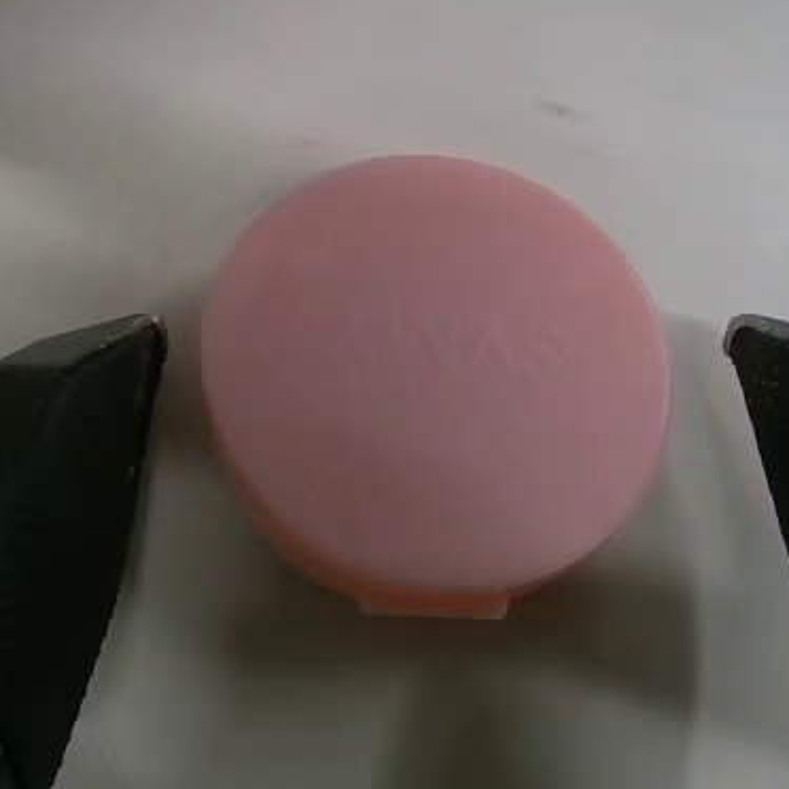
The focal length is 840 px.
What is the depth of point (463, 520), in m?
0.081
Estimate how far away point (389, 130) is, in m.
0.129
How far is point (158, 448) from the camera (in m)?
0.096
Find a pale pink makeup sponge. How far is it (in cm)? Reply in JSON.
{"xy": [435, 363], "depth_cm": 8.3}
